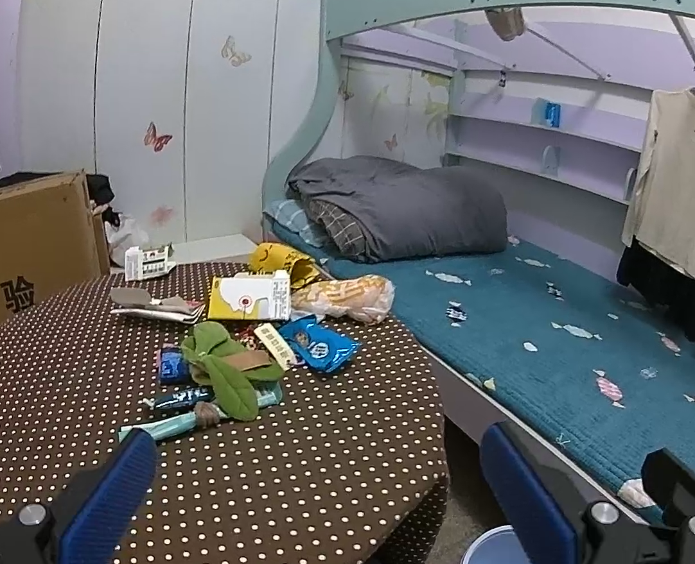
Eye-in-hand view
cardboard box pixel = column 18, row 249
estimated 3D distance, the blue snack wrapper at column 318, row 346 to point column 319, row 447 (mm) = 130
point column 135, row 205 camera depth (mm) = 1535
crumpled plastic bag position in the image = column 346, row 297
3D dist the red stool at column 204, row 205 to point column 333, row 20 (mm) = Can't see any red stool
